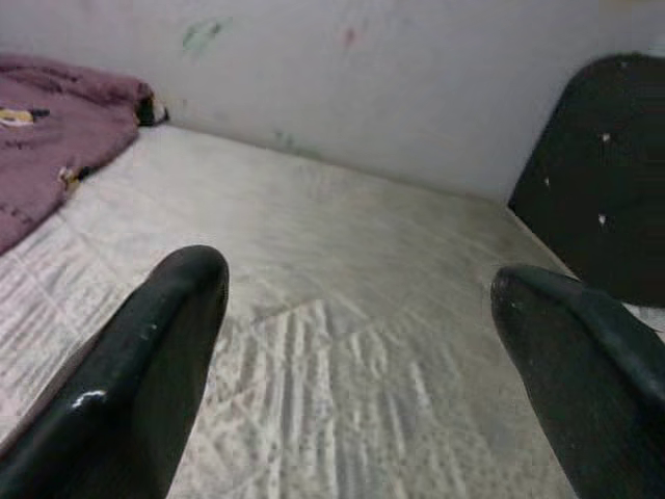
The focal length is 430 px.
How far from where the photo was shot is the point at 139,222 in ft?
2.598

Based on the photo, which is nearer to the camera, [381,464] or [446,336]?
[381,464]

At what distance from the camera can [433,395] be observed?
2.002ft

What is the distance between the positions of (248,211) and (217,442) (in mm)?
567

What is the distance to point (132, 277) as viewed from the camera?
660 millimetres

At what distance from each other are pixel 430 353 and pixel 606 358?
0.653m

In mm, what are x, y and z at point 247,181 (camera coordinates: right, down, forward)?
(-226, -173, 1084)

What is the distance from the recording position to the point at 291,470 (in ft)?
1.498

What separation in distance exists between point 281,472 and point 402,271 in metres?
0.528

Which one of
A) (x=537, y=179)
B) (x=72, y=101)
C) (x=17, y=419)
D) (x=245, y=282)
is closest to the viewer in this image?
(x=17, y=419)

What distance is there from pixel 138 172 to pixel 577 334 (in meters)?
1.040

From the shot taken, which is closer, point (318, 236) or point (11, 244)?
point (11, 244)

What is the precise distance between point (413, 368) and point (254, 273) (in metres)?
0.316

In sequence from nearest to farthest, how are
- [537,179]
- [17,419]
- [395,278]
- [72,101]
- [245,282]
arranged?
1. [17,419]
2. [245,282]
3. [395,278]
4. [72,101]
5. [537,179]

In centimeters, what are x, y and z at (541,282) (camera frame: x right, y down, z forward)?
(4.2, 0.7, 8.5)

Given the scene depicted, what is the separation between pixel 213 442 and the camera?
462 millimetres

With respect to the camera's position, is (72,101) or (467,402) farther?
(72,101)

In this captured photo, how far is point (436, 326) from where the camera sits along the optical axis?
2.497 feet

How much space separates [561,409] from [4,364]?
58.8 centimetres

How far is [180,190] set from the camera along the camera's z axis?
37.07 inches

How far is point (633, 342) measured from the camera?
65 mm

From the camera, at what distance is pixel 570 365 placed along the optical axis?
0.244 feet

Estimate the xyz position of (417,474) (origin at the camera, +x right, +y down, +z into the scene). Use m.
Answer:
(0.096, 0.266, 0.491)
